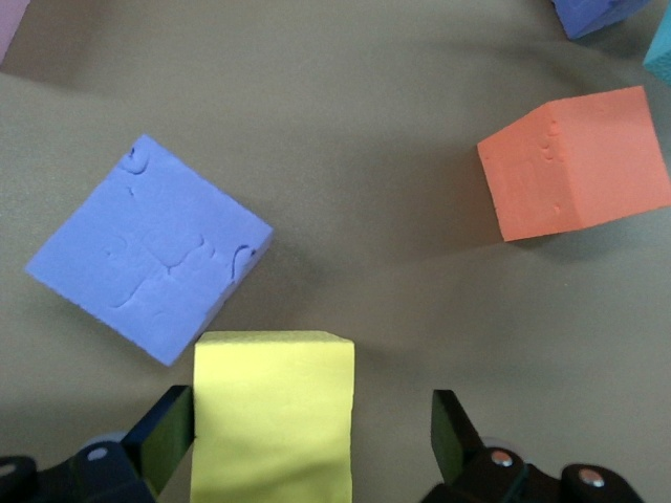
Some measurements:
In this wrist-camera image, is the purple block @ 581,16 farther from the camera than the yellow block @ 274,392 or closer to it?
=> Farther
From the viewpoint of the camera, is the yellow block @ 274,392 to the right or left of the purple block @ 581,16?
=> Left
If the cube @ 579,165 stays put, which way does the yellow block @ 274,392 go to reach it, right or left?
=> Right
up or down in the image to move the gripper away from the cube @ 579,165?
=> Down
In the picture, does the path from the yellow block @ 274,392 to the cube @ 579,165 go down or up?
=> Up
